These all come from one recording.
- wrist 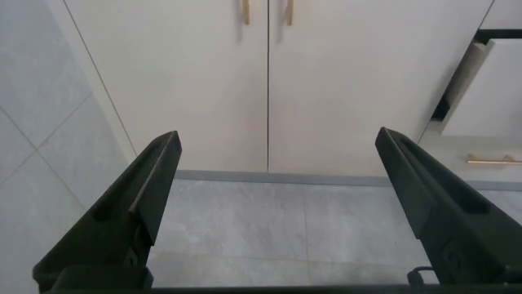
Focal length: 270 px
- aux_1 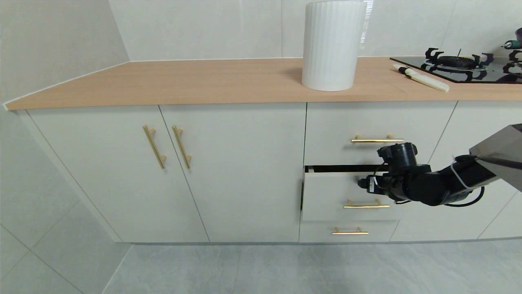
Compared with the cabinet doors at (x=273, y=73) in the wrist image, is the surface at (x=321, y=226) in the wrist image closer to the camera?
No
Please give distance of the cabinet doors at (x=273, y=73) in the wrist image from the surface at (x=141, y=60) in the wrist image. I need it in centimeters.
Around 28.8 cm, point to point.
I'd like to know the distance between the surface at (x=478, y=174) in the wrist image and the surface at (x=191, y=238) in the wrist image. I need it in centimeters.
It comes to 91.6 cm.
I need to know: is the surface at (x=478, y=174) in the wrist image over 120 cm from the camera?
No
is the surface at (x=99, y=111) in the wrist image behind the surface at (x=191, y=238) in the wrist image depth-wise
No
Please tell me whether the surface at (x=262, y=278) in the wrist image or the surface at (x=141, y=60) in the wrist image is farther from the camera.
That would be the surface at (x=262, y=278) in the wrist image.
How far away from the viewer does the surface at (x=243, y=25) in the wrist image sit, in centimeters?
It's about 51.0 cm away.
